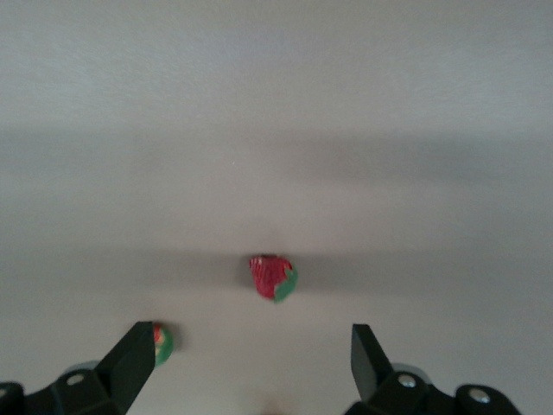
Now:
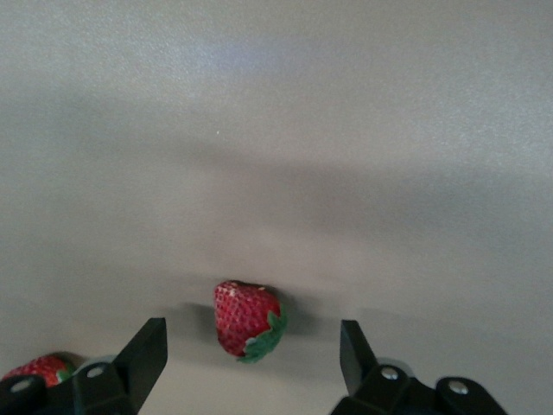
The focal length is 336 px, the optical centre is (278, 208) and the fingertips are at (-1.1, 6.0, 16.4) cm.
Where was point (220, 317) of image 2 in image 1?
[256, 277]
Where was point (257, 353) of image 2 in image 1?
[282, 295]
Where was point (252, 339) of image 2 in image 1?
[278, 287]
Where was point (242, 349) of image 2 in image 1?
[272, 294]
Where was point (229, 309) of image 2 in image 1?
[260, 272]
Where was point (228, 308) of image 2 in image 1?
[259, 271]
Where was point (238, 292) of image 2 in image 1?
[264, 261]
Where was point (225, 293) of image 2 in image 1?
[256, 263]
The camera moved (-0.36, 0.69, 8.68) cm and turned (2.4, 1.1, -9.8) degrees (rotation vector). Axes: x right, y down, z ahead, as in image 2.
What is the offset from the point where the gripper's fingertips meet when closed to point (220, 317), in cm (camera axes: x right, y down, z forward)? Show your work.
Same point in image 1: (256, 277)
Lens distortion: small
With the camera's turn undone = (256, 277) rotated by (-2.4, -1.1, 9.8) degrees = (237, 286)
Parallax in y = 286 − 317 = -31 px
Pixels from centre = 286 − 208 = 78 px
Depth = (focal length × move down − pixels from centre × move ahead) / parallax = (336 × 0.69 − 78 × 8.68) / (-31) = (231.84 − 677.04) / (-31) = -445.2 / (-31) = 14.4 cm
Right of the camera = (x − centre x) × depth / focal length = (220 − 278) × 14.4 / 336 = -2.5 cm
Down from the camera = (y − centre y) × depth / focal length = (317 − 208) × 14.4 / 336 = 4.7 cm
Offset = (right, down, depth) − fingertips = (-2.5, 4.7, 14.4) − (-1.1, 6.0, 16.4) = (-1.4, -1.3, -2.0) cm
Is that point where the fingertips would close? maybe
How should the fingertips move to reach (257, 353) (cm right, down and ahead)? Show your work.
Same point in image 1: (282, 295)
Lens distortion: small
With the camera's turn undone = (282, 295) rotated by (-2.4, -1.1, 9.8) degrees = (259, 309)
Parallax in y = 309 − 353 = -44 px
Pixels from centre = 309 − 208 = 101 px
Depth = (focal length × move down − pixels from centre × move ahead) / parallax = (336 × 0.69 − 101 × 8.68) / (-44) = (231.84 − 876.68) / (-44) = -644.84 / (-44) = 14.7 cm
Right of the camera = (x − centre x) × depth / focal length = (257 − 278) × 14.7 / 336 = -0.9 cm
Down from the camera = (y − centre y) × depth / focal length = (353 − 208) × 14.7 / 336 = 6.3 cm
Offset = (right, down, depth) − fingertips = (-0.9, 6.3, 14.7) − (-1.1, 6.0, 16.4) = (0.2, 0.3, -1.7) cm
Is that point where the fingertips would close? yes
